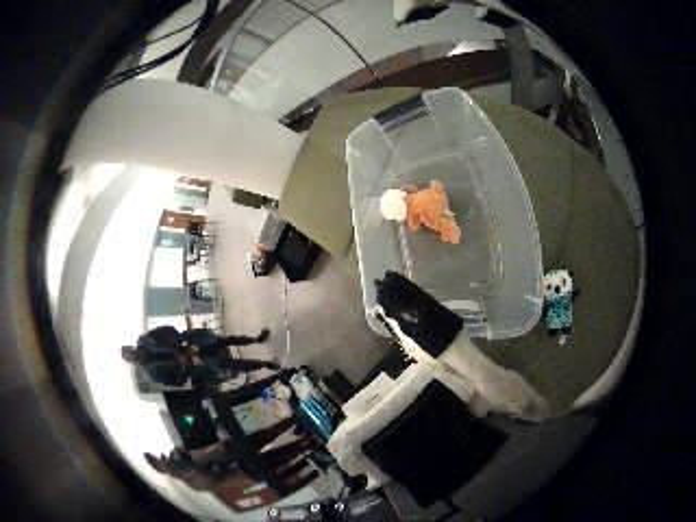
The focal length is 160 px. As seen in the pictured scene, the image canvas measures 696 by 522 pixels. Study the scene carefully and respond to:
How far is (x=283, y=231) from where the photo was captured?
4.859ft

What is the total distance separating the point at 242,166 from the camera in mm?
797

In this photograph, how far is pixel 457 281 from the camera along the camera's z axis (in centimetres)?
35.8

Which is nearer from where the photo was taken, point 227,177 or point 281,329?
point 227,177

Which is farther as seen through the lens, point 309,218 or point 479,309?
point 309,218

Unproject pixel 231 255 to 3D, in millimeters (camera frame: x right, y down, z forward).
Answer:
(-2339, -19, 2954)

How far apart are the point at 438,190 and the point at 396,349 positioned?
0.558m

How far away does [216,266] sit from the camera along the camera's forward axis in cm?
391.4

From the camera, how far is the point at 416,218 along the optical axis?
1.155ft

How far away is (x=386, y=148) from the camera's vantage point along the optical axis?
15.58 inches

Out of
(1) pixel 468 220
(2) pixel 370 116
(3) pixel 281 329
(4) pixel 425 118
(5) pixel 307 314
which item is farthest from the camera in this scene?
(3) pixel 281 329

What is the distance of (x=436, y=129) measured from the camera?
0.305 metres

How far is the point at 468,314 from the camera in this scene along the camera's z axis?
24.3cm

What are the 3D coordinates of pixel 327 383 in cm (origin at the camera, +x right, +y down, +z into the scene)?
(-3.2, 22.6, 24.3)

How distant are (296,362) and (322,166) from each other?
1.723m

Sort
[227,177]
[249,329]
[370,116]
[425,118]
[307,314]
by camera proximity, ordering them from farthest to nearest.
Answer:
[249,329]
[307,314]
[227,177]
[370,116]
[425,118]

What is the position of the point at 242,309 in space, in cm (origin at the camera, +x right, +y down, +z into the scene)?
(-174.9, 91.0, 242.8)

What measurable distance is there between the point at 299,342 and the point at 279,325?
358 millimetres

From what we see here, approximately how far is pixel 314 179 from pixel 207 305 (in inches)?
205.11

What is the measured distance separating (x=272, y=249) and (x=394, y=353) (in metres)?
1.376

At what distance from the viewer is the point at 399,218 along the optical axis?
1.232ft

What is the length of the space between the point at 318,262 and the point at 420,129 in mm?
1153

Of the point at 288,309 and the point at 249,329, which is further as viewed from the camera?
the point at 249,329
